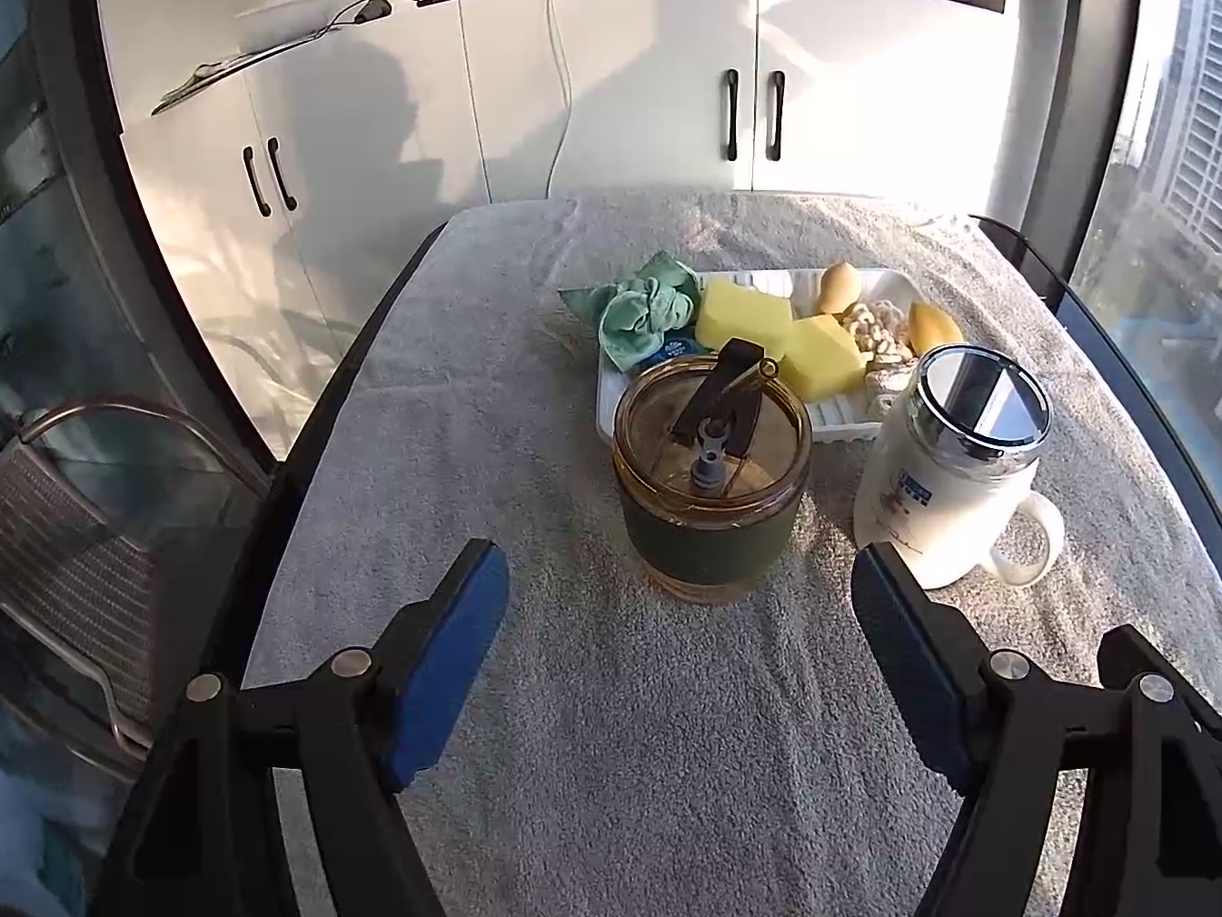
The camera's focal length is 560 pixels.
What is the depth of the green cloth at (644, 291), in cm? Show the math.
True size ~ 7.7 cm
Edge pixels: (597, 330), (680, 263)
Size in pixels = sqrt((680 - 597)**2 + (330 - 263)**2) = 107 px
Distance = focal length * true size / size in pixels = 560 * 7.7 / 107 = 40.3 cm
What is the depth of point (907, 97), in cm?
65.0
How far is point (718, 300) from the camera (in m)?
0.392
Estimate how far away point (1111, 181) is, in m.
0.621
